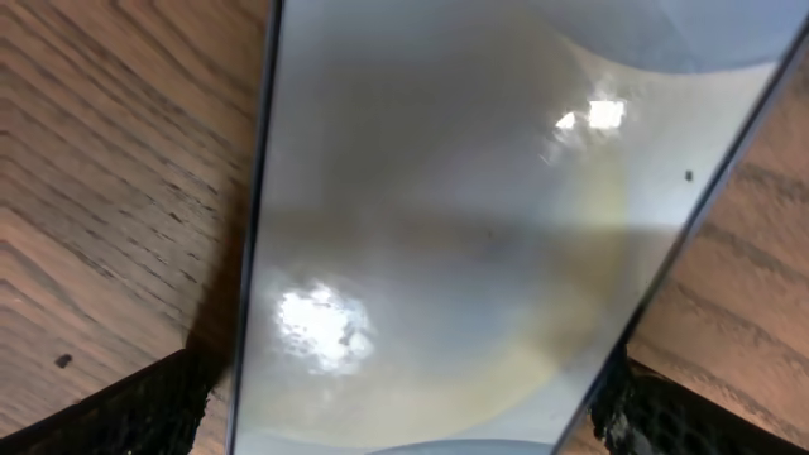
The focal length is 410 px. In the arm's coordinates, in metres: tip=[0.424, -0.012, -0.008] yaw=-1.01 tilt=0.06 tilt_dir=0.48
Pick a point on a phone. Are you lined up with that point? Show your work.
Phone: at (501, 140)
Where the gripper would land: (402, 366)
Gap right in the picture ≈ 0.018 m
Gap up in the picture ≈ 0.053 m
Picture right, in the arm's axes = (cos(yaw), sin(yaw)) = (cos(-1.01), sin(-1.01)) = (0.532, -0.847)
Picture up, in the arm's axes = (-sin(yaw), cos(yaw)) = (0.847, 0.532)
Move = gap right * picture right + gap up * picture up = 0.018 * (0.532, -0.847) + 0.053 * (0.847, 0.532) = (0.054, 0.013) m
New position = tip + move = (0.424, -0.012) + (0.054, 0.013) = (0.478, 0.001) m
Length of the move = sqrt(0.054^2 + 0.013^2) = 0.056 m
Lined up (within 0.02 m)? 0.056 >= 0.02, so no
